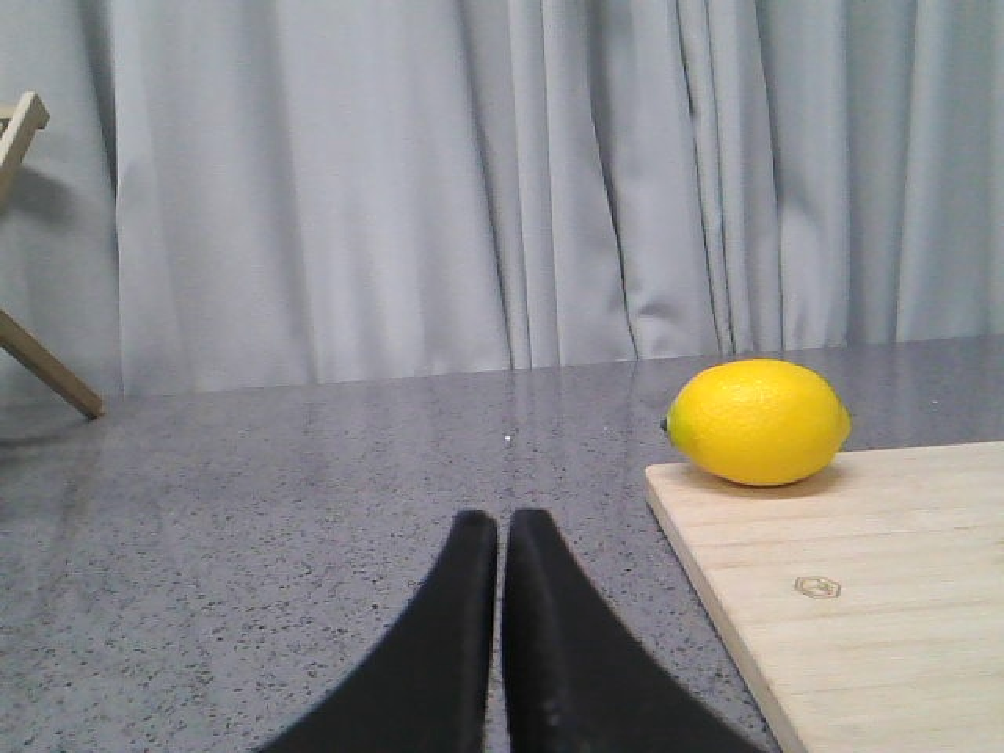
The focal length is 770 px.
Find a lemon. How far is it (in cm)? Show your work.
Pixel: (761, 422)
Edge pixels: (667, 421), (851, 421)
Apparent span = 851 - 667 = 184 px
Actual span ≈ 9.1 cm
Distance from the camera = focal length · actual span / apparent span = 770 · 9.1 / 184 = 38.1 cm
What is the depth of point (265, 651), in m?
0.322
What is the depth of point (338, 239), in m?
0.740
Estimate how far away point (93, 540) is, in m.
0.441
